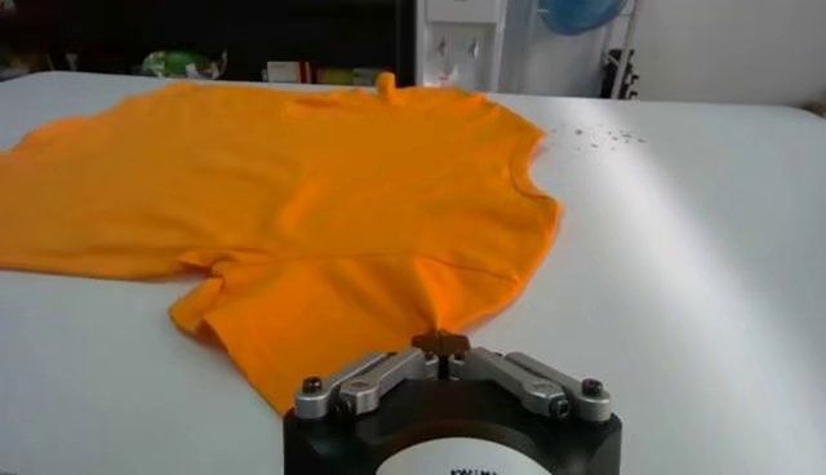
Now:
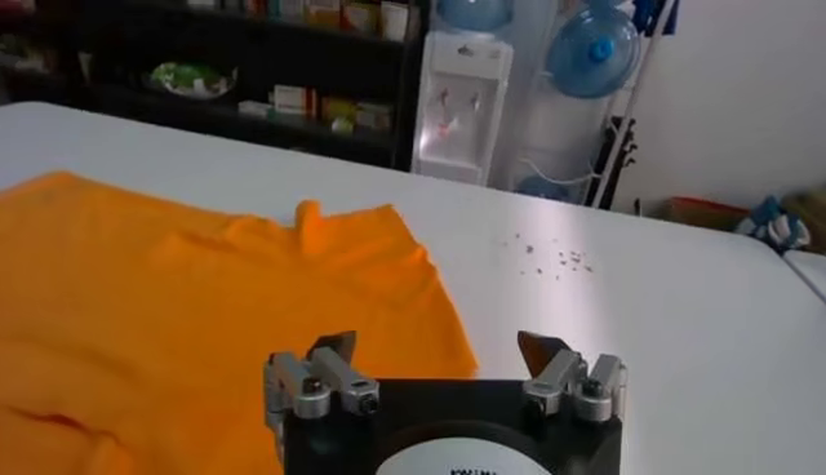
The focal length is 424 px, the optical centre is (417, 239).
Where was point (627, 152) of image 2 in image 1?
[629, 85]
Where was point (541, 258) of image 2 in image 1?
[592, 137]
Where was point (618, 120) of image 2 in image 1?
[618, 53]
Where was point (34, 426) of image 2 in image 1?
[167, 285]
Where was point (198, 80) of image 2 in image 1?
[189, 65]
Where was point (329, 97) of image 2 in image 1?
[324, 67]
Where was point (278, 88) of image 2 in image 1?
[270, 64]
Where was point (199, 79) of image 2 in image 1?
[191, 64]
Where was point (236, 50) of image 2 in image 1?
[224, 33]
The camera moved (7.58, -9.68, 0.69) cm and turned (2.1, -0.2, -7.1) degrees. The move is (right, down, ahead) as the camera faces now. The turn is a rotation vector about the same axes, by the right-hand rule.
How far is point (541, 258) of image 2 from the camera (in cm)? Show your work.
Same point in image 1: (592, 137)
Lens distortion: small
Without the rotation = (592, 137) rotated by (-2.1, 0.2, 7.1) degrees = (603, 175)
Parallax in y = 175 - 258 = -83 px
Pixels from centre = 175 - 239 = -64 px
Depth = (focal length · move down - pixels from centre · move ahead) / parallax = (424 · (-9.68) - (-64) · 0.69) / (-83) = (-4104.32 - (-44.16)) / (-83) = -4060.16 / (-83) = 48.9 cm
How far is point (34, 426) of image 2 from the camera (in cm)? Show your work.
Same point in image 1: (167, 285)
Lens distortion: small
Without the rotation = (167, 285) rotated by (-2.1, 0.2, 7.1) degrees = (163, 269)
Parallax in y = 269 - 426 = -157 px
Pixels from centre = 269 - 239 = 30 px
Depth = (focal length · move down - pixels from centre · move ahead) / parallax = (424 · (-9.68) - 30 · 0.69) / (-157) = (-4104.32 - 20.7) / (-157) = -4125.02 / (-157) = 26.3 cm
